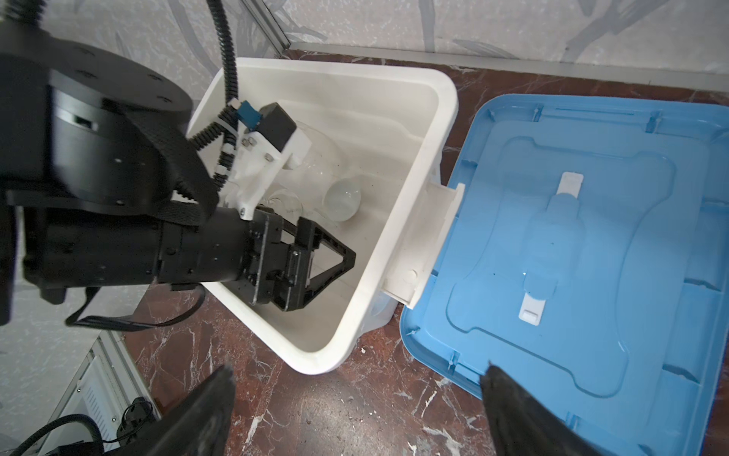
**Which of the two, the white tub located at (383,110) or the blue lid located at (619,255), is closer to the gripper's fingertips right now?**
The white tub

**From the camera's viewpoint, is the gripper to the left of the white handle? Answer yes or no.**
Yes

**Against the white tub located at (383,110), is the white handle down or up in the picture?**
Down

**If the camera-carrying gripper advances 16 cm, do the fingertips stop short of the point even with the white handle? Answer yes or no.**
No

